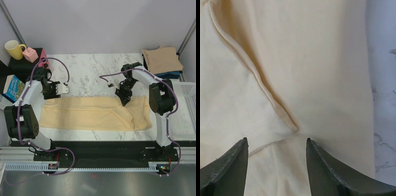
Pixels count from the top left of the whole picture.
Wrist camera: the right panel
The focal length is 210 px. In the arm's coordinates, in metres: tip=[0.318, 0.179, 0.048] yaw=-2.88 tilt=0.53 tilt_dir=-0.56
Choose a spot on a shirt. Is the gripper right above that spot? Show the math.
Shirt: pixel (270, 68)
Going straight down, the gripper lands at: (287, 131)
Offset right in the image ≈ -0.016 m
Offset up in the image ≈ 0.048 m
Image right, in the arm's axes = (cos(yaw), sin(yaw)) = (cos(-2.88), sin(-2.88)) = (-0.966, -0.259)
Image up, in the arm's axes = (-sin(yaw), cos(yaw)) = (0.259, -0.966)
Move = offset right × image right + offset up × image up = -0.016 × (-0.966, -0.259) + 0.048 × (0.259, -0.966) = (0.028, -0.042) m
Goal = tip + move = (0.318, 0.179) + (0.028, -0.042) = (0.346, 0.137) m
Length of the move = √(0.028² + (-0.042)²) = 0.050 m
Lined up (within 0.02 m)? 0.050 ≥ 0.02, so no
